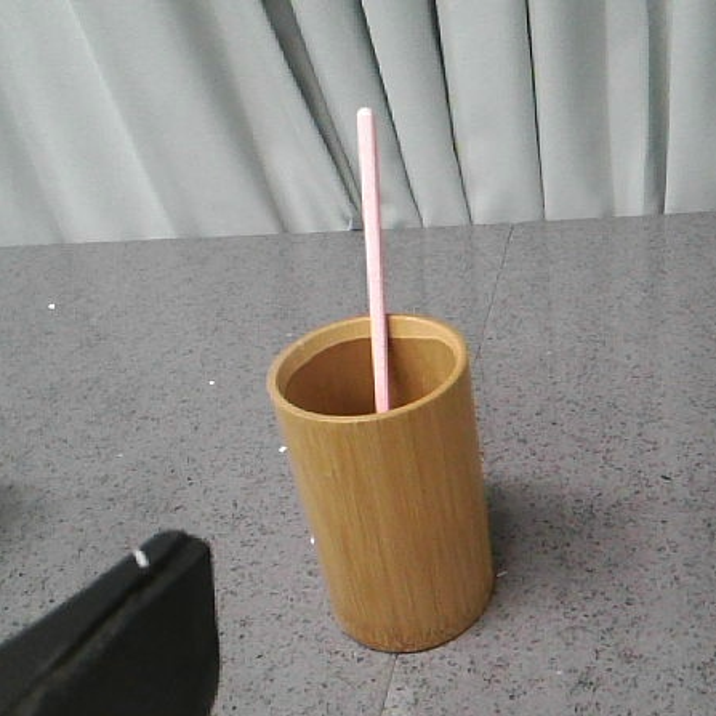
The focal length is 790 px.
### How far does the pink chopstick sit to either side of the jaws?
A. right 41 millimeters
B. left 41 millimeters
B.

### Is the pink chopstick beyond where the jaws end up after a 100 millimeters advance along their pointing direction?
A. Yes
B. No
A.

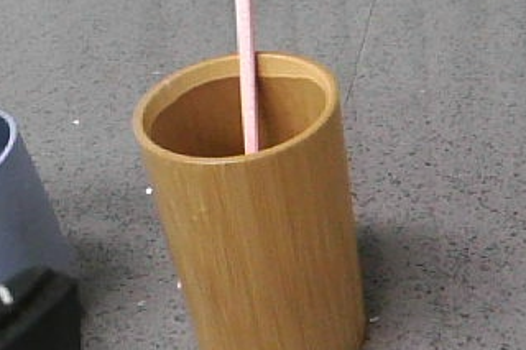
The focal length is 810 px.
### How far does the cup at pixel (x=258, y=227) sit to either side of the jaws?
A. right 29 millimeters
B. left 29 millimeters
B.

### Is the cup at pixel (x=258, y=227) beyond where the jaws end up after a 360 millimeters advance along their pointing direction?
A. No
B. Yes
A.

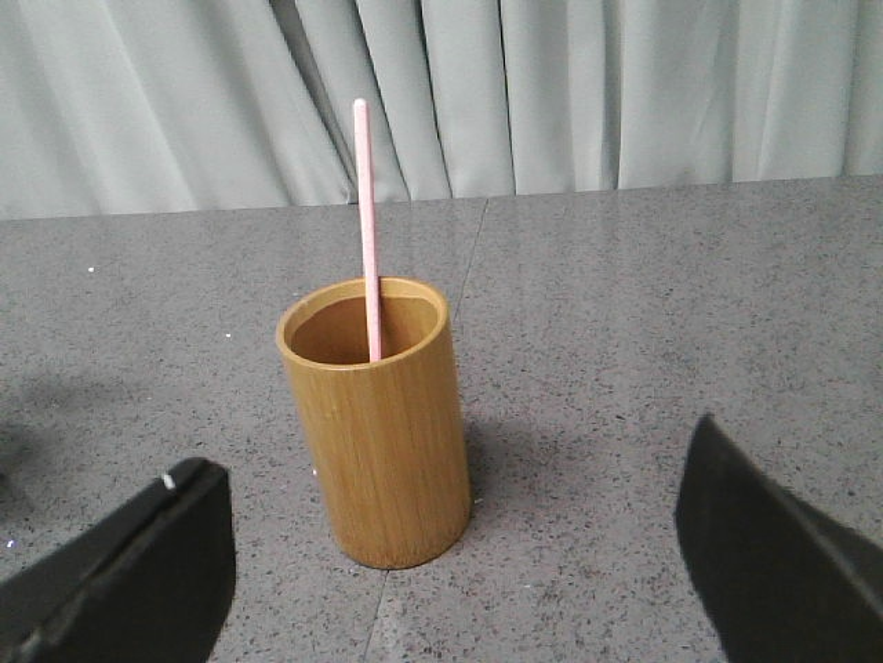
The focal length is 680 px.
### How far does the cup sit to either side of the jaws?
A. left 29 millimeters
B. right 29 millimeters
A.

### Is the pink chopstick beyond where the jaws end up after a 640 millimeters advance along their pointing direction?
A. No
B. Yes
A.

